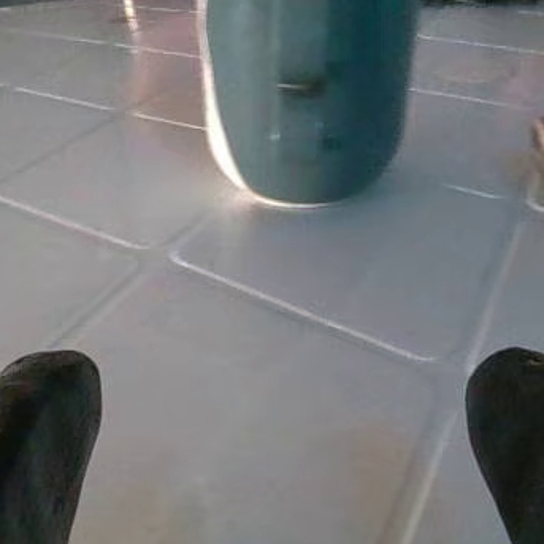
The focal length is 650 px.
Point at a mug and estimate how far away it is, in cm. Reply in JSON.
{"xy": [313, 72], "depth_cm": 19.3}
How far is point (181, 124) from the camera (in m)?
0.318
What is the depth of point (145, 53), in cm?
42.7
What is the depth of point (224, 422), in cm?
16.1
